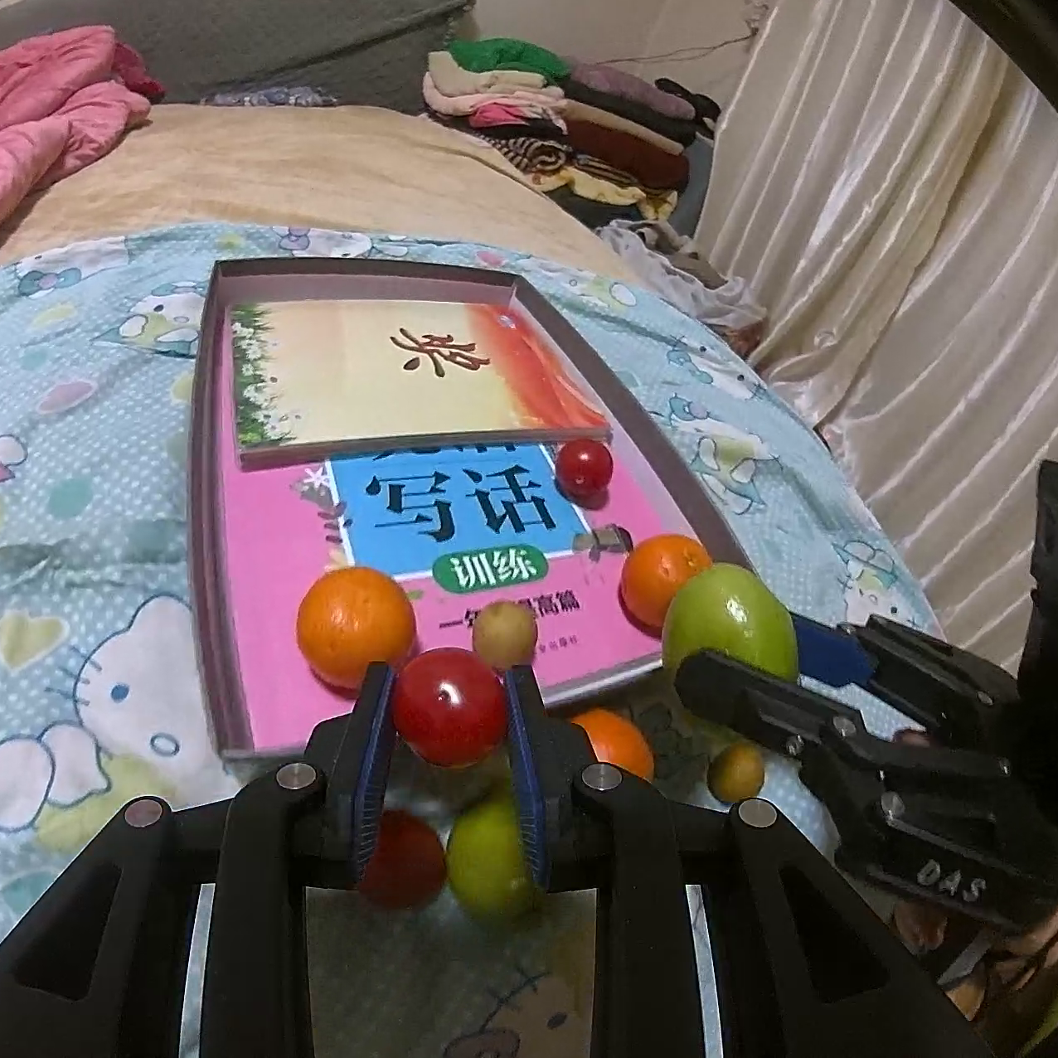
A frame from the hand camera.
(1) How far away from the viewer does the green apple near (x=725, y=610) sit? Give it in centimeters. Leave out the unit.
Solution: 12.9
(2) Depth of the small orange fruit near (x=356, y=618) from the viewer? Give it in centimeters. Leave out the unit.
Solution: 14.8
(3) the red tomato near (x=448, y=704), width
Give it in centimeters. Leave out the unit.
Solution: 2.6
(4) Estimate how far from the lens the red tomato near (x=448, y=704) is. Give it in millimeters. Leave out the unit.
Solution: 102
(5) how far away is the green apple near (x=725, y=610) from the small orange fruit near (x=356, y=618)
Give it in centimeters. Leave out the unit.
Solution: 10.7
